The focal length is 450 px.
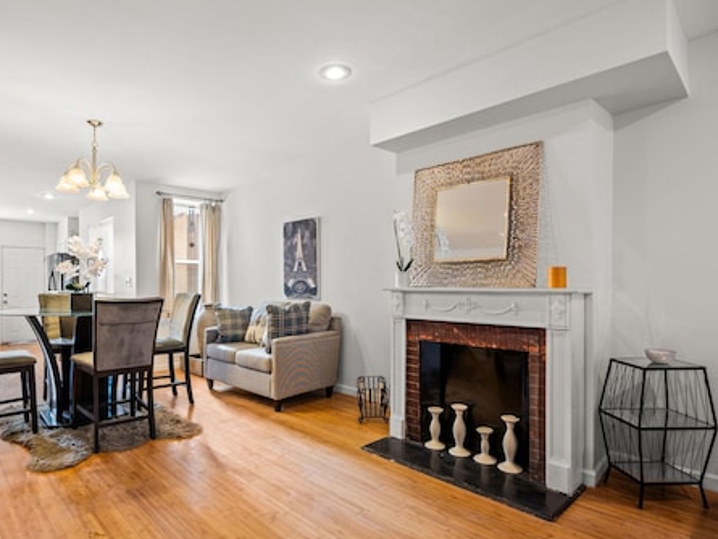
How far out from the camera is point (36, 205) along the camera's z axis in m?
6.89

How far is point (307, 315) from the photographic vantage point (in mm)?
4347

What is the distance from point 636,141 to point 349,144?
2.45 meters

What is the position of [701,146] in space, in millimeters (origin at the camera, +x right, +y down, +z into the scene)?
(1863, -670, 2787)

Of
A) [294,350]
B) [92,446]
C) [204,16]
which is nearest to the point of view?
[204,16]

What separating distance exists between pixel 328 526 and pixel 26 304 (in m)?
9.12

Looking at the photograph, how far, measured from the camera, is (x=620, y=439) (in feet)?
9.58

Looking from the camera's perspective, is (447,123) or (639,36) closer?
(639,36)

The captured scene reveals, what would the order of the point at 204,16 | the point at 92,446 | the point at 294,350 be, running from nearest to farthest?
the point at 204,16 < the point at 92,446 < the point at 294,350

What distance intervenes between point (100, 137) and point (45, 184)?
2457mm

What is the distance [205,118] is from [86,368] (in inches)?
86.2

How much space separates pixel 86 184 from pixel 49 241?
681 centimetres

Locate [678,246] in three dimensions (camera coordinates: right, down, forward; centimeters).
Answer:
(180, -12, 284)

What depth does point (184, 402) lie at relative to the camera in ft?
13.3

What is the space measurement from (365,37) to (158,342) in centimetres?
310

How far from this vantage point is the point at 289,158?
4981 mm

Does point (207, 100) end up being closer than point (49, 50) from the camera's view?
No

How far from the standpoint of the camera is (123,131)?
12.6 ft

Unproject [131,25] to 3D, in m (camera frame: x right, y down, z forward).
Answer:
(-1.22, -1.30, 2.34)

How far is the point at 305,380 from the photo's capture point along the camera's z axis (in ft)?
13.7

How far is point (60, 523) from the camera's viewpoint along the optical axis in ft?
6.34

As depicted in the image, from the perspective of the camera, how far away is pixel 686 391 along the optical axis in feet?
9.11

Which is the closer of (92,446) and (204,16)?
(204,16)
